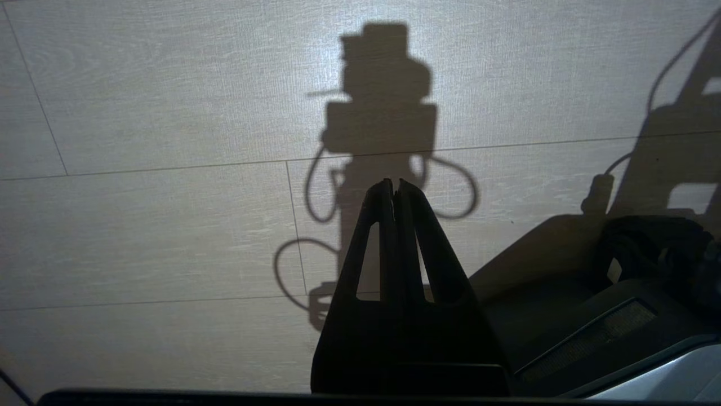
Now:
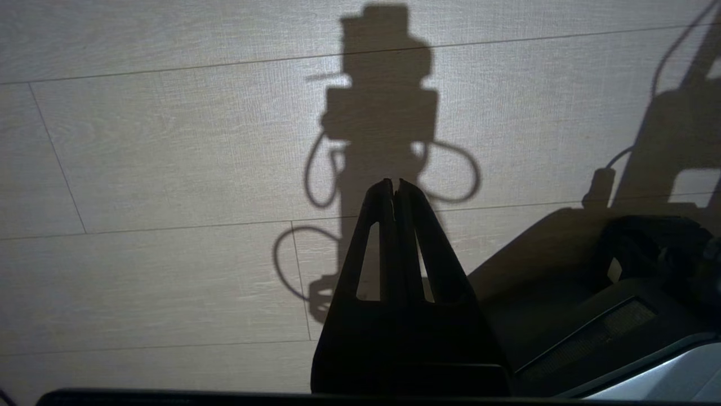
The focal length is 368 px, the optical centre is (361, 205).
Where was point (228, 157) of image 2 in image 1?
[219, 88]
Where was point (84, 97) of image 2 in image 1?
[63, 19]
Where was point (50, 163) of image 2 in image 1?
[27, 96]
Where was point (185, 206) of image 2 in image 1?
[173, 144]
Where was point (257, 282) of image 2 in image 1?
[249, 229]
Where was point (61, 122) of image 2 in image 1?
[38, 48]
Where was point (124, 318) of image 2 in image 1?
[110, 270]
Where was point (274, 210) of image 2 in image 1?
[267, 149]
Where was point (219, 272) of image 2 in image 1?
[209, 219]
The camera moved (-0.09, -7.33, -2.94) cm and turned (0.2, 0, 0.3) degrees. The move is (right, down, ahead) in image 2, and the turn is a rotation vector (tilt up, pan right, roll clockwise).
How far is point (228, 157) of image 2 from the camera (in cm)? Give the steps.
Same point in image 1: (219, 88)
Lens distortion: small
With the camera's turn undone = (219, 88) rotated by (-0.2, 0, -0.3) degrees = (219, 90)
Shift in y = 90 - 157 = -67 px
Pixels from centre = 90 - 205 = -115 px
Depth = (focal length · move down - pixels from centre · move ahead) / shift = (368 · (-7.33) - (-115) · (-2.94)) / (-67) = (-2697.44 - 338.1) / (-67) = -3035.54 / (-67) = 45.3 cm
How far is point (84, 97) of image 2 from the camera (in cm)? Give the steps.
Same point in image 1: (63, 19)
Lens distortion: small
With the camera's turn undone = (63, 19) rotated by (-0.2, 0, -0.3) degrees = (63, 22)
Shift in y = 22 - 97 = -75 px
Pixels from centre = 22 - 205 = -183 px
Depth = (focal length · move down - pixels from centre · move ahead) / shift = (368 · (-7.33) - (-183) · (-2.94)) / (-75) = (-2697.44 - 538.02) / (-75) = -3235.46 / (-75) = 43.1 cm
